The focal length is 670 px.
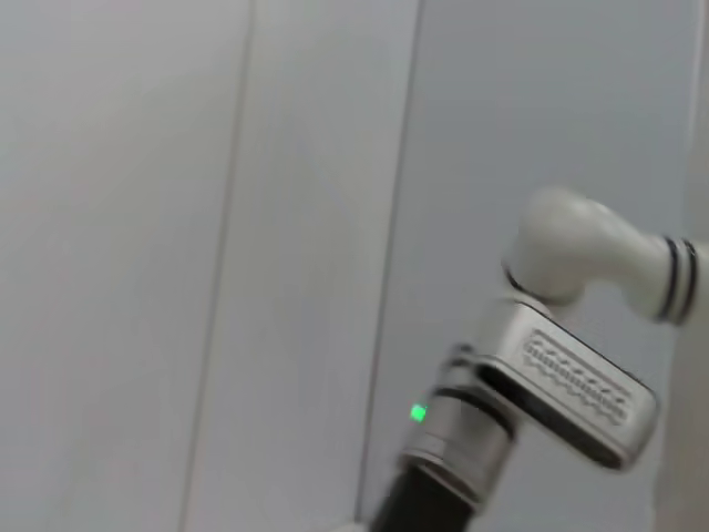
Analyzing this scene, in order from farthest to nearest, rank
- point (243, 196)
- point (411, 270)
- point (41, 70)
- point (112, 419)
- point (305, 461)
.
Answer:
point (411, 270) → point (305, 461) → point (243, 196) → point (112, 419) → point (41, 70)

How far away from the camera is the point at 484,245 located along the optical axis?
3.172 feet

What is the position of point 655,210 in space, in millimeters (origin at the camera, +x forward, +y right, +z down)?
(897, 406, -78)

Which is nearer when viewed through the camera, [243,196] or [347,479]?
[243,196]

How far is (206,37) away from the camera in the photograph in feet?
2.00

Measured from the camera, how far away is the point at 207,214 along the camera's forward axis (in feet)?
2.09

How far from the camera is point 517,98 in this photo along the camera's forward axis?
0.97 m

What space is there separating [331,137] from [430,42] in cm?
29.2

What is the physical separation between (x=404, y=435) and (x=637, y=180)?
0.47 meters

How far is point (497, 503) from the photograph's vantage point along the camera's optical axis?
0.92 m

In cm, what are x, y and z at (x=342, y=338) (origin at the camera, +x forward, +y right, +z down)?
(91.7, -0.6, 9.5)

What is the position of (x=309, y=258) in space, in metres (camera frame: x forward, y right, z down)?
(0.818, -0.045, -0.013)

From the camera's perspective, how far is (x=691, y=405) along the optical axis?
1.58m

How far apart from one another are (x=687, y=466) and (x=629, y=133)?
97.9cm

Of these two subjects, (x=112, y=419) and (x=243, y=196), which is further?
(x=243, y=196)

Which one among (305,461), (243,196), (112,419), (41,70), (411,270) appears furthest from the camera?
(411,270)

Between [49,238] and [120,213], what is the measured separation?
68 millimetres

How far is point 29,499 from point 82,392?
0.270ft

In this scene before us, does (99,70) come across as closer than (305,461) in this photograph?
Yes

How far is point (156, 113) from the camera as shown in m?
0.56

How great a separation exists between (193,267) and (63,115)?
0.615 ft

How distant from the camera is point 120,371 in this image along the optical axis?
1.831 ft

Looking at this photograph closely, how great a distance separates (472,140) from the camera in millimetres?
988
